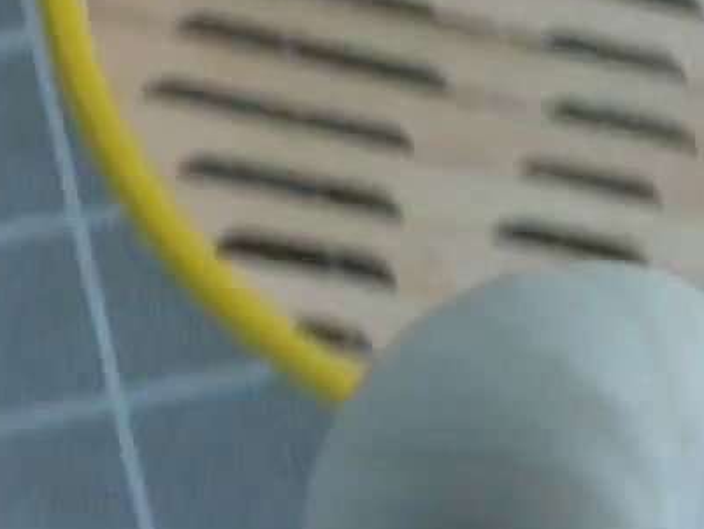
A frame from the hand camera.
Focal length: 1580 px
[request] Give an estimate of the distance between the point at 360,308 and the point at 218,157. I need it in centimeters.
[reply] 3.8 cm
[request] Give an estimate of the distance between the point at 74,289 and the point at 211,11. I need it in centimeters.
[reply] 7.1 cm
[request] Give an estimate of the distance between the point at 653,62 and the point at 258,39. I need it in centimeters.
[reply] 7.5 cm
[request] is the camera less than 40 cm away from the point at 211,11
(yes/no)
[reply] yes
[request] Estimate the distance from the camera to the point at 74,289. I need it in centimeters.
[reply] 33.6 cm
